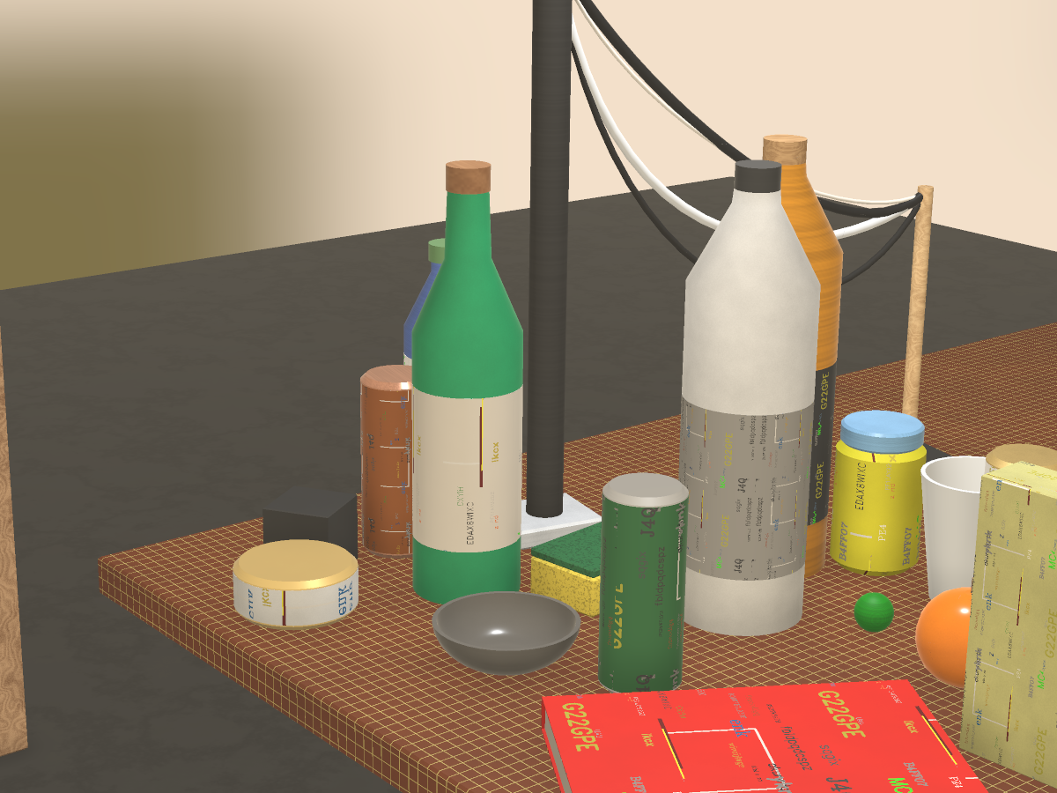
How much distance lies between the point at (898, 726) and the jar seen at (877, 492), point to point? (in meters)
0.28 metres
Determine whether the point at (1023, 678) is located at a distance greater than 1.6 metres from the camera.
No
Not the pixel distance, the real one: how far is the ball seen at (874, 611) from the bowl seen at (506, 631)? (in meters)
0.25 metres
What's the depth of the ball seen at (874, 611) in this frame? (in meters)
1.38 metres
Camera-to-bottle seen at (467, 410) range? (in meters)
1.38 metres
